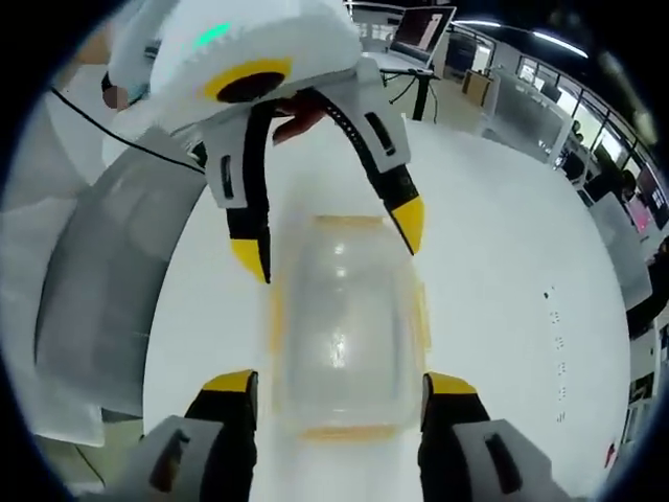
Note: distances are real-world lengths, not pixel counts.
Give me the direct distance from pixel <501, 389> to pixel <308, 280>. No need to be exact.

Pixel <501, 389> and pixel <308, 280> sit about 265 mm from each other.

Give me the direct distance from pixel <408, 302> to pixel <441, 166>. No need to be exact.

Pixel <408, 302> and pixel <441, 166> sit about 288 mm from each other.

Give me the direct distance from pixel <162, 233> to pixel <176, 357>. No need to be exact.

Pixel <162, 233> and pixel <176, 357> sit about 201 mm from each other.

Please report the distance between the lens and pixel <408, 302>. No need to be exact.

Seen from the camera, pixel <408, 302> lies at a depth of 230 mm.

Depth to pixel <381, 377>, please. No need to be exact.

The z-distance from the camera to pixel <381, 377> is 194 mm.

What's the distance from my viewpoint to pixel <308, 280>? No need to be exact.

The camera is separated from pixel <308, 280> by 246 mm.

